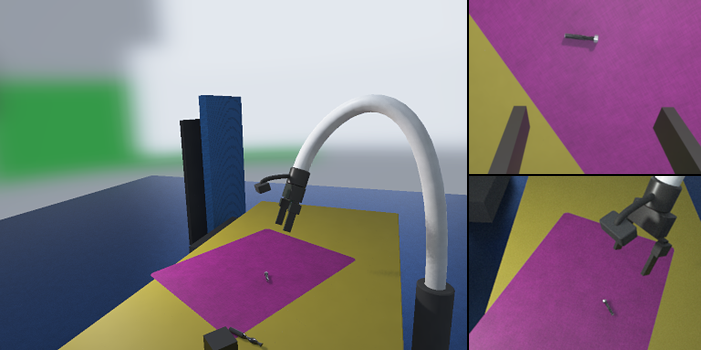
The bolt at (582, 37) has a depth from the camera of 25.8 centimetres.
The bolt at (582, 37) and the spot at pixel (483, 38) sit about 16.4 centimetres from each other.
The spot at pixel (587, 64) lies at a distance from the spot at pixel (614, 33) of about 6.0 centimetres.
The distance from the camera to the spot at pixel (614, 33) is 26.3 centimetres.
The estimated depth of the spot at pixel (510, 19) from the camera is 26.7 centimetres.
